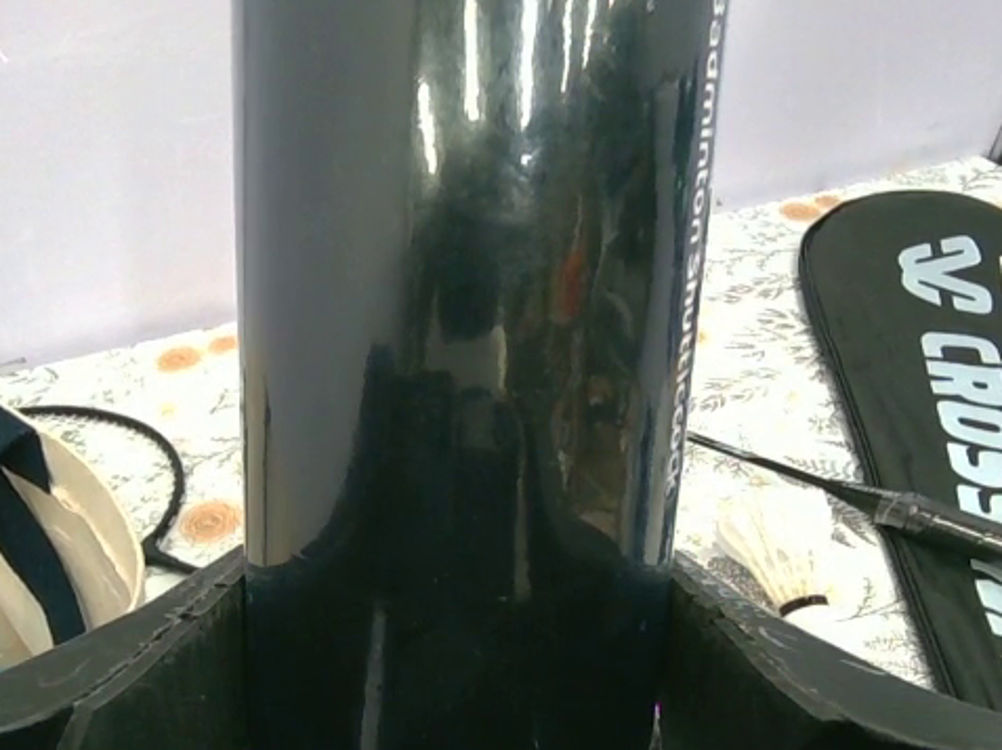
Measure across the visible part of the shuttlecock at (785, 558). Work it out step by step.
Physical size ≈ 5.1 cm
Opposite edges: (734, 560), (829, 558)
Size in the image = √((829 - 734)² + (560 - 558)²) = 95 px
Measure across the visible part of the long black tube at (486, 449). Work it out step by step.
Physical size ≈ 5.8 cm
Opposite edges: (246, 449), (681, 449)
Size in the image = 681 - 246 = 435 px
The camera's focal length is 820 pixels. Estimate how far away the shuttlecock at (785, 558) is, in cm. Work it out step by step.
Distance from the camera = focal length × physical size / size in the image = 820 × 5.1 / 95 = 44.0 cm
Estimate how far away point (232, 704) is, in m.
0.118
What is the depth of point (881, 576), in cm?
47.9
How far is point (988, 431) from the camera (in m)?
0.553
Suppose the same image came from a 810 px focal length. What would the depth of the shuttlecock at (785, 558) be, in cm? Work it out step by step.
Distance from the camera = focal length × physical size / size in the image = 810 × 5.1 / 95 = 43.5 cm
